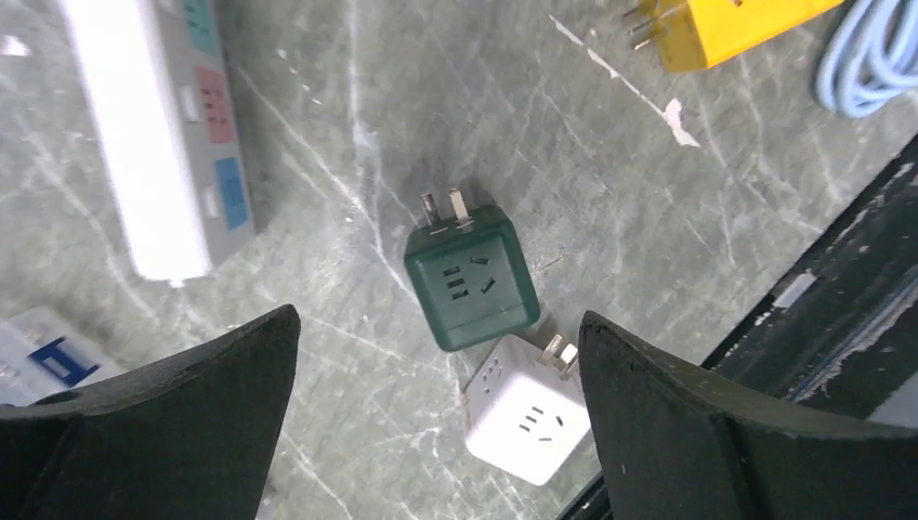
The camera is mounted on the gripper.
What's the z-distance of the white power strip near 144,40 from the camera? 6.9 inches
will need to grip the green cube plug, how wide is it 2.2 inches
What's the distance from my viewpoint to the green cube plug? 8.9 inches
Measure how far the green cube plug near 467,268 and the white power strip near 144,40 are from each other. 6.3 inches
